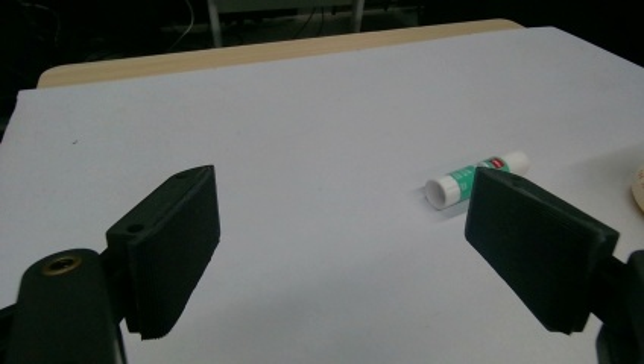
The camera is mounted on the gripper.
Along the viewing direction, how far away is the glue stick at column 464, row 182?
1. 107 cm
2. 53 cm
3. 26 cm
3
Check: point column 369, row 44 nearer than 30 cm to camera?
1. No
2. Yes
1
Depth to point column 170, row 31, please.
1. 510 cm
2. 881 cm
3. 295 cm
4. 171 cm
4
Between point column 202, row 112 and the glue stick at column 464, row 182, what's the distance?
1. 40 cm
2. 63 cm
3. 26 cm
3
is point column 255, row 298 more distant from the lens than point column 608, row 91
1. Yes
2. No
2
Now find how far point column 255, row 298 is from point column 170, row 31.
1. 409 cm
2. 277 cm
3. 188 cm
3
Which of point column 236, row 203 and point column 120, row 81 is at the front, depth-wise?
1. point column 236, row 203
2. point column 120, row 81
1
